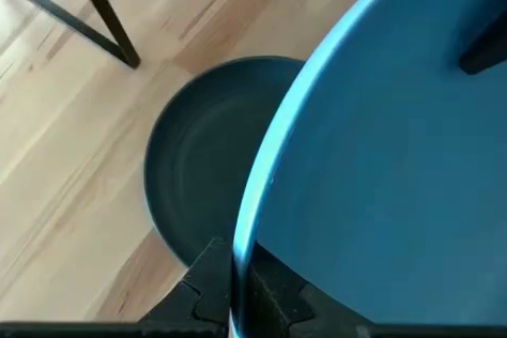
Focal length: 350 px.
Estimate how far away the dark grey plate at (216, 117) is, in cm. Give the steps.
True span ~ 16.7 cm
Opposite edges: (168, 244), (244, 57)
Apparent span = sqrt((244 - 168)**2 + (244 - 57)**2) = 202 px
Distance from the camera = focal length * true span / apparent span = 350 * 16.7 / 202 = 28.9 cm
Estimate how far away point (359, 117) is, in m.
0.112
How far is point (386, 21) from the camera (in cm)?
9.9
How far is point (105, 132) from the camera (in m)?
0.317
